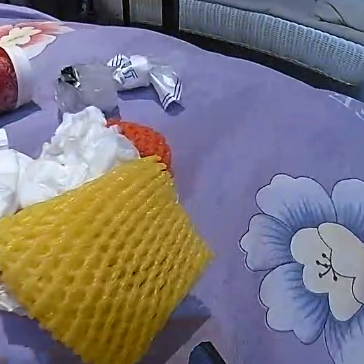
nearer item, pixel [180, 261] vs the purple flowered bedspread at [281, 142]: pixel [180, 261]
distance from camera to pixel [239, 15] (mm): 1222
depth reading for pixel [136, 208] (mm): 163
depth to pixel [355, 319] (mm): 200
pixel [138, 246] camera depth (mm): 158
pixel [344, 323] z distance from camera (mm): 199
